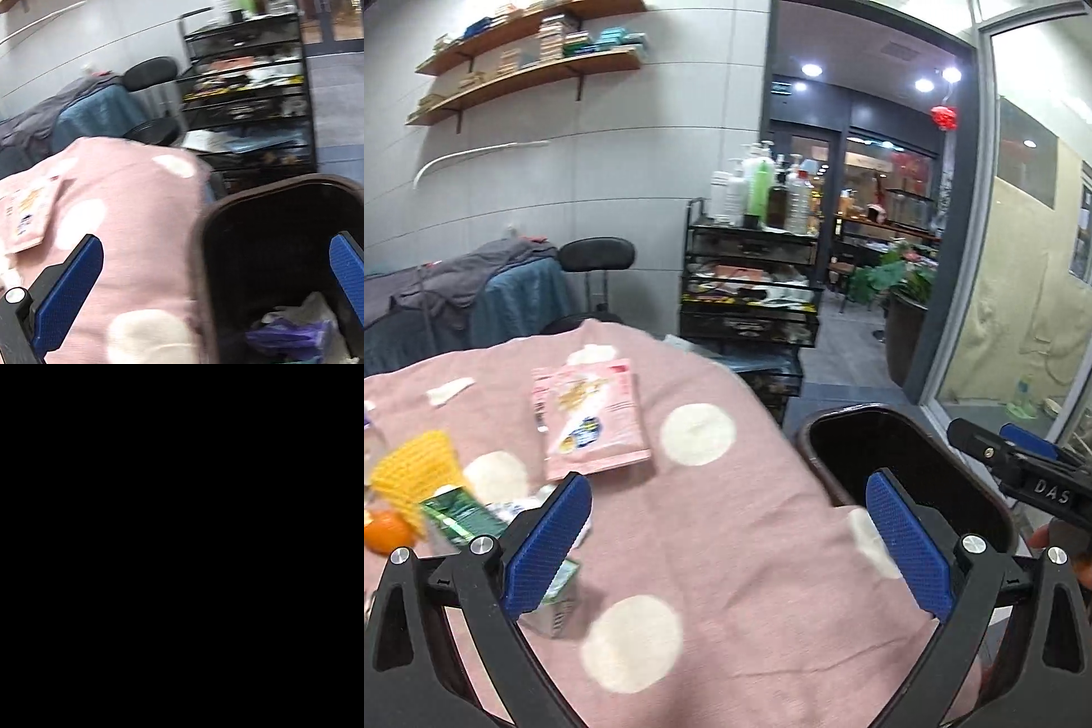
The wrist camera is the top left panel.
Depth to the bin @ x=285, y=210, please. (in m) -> Approximately 0.35 m.
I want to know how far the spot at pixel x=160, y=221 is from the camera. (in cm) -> About 31 cm.
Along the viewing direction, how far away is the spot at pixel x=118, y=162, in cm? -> Depth: 41 cm.
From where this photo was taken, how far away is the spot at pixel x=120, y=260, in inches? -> Around 10 in.
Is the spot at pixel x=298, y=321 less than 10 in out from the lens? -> No.
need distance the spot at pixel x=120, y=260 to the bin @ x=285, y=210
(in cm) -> It's about 22 cm.
